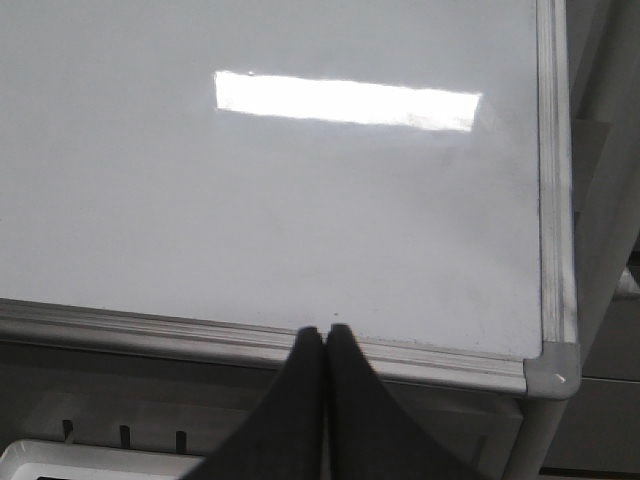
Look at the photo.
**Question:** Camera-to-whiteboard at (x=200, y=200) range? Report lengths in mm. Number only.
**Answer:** 285

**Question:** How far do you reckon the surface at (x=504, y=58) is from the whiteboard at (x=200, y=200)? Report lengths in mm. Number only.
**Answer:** 215

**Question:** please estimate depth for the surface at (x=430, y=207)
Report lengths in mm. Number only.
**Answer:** 292

